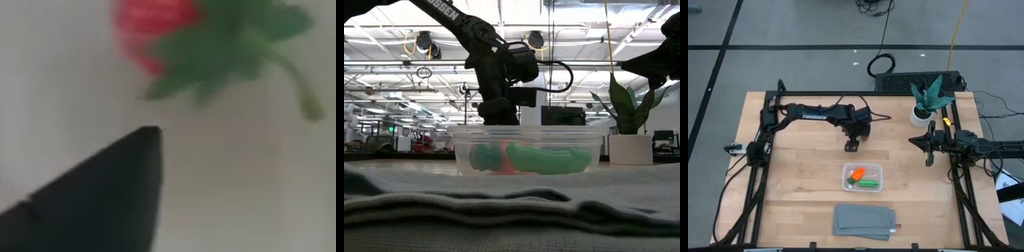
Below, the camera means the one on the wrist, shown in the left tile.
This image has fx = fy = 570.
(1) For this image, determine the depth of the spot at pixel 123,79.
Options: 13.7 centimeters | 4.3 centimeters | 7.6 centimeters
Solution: 13.7 centimeters
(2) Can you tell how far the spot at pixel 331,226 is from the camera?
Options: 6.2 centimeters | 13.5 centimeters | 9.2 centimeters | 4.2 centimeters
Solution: 13.5 centimeters
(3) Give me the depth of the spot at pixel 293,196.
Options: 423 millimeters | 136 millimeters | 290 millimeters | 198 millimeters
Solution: 136 millimeters
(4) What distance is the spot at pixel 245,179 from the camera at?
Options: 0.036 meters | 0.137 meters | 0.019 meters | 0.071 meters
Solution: 0.137 meters
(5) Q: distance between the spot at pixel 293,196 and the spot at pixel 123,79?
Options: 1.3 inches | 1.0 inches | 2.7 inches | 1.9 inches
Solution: 1.9 inches
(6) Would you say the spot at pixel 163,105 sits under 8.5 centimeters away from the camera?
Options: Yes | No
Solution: No
